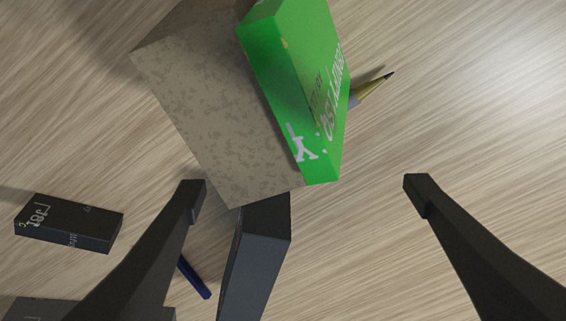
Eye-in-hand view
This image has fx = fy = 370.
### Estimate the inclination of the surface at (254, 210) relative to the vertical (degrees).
0

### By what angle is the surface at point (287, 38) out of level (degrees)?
78

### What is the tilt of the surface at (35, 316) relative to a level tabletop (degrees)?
90

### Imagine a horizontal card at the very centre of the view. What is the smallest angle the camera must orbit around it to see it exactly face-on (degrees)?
35

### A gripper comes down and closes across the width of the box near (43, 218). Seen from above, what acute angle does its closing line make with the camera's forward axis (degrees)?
20

